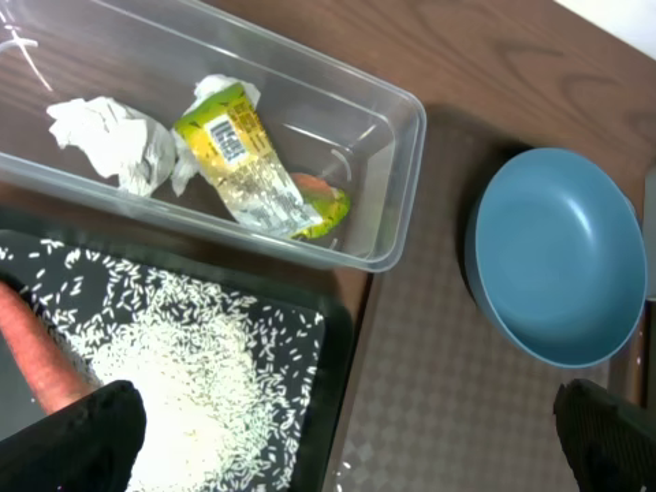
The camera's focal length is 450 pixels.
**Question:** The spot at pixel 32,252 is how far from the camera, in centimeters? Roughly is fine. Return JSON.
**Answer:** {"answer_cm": 32}

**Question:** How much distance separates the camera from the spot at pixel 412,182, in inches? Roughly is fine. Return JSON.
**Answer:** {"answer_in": 12}

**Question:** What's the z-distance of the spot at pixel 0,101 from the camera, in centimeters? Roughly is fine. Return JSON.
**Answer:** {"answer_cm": 33}

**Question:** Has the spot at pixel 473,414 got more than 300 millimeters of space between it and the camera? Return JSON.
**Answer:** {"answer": true}

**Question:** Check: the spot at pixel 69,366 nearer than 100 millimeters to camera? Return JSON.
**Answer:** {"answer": false}

